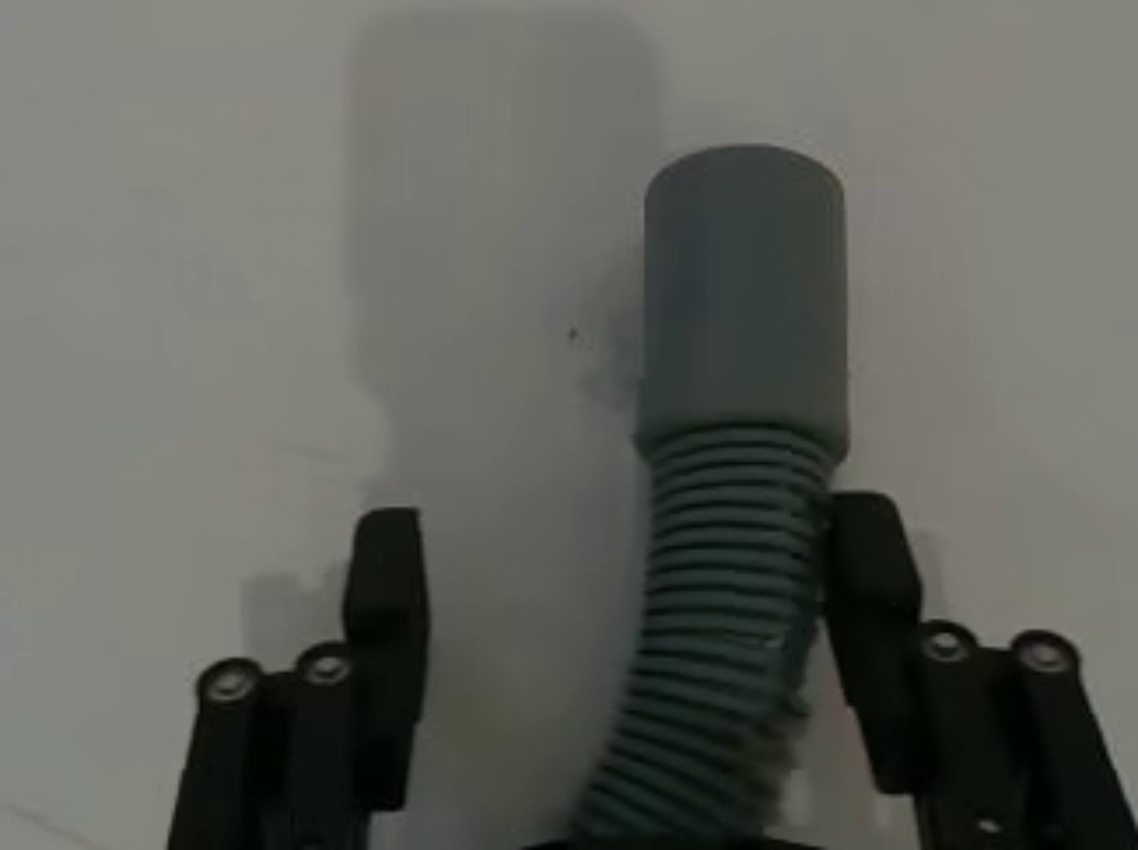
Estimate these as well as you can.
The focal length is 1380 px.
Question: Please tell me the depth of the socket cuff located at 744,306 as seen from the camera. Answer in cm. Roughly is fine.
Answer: 17 centimeters

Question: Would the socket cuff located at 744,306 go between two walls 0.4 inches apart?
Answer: No

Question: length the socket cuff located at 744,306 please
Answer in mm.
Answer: 36 millimeters

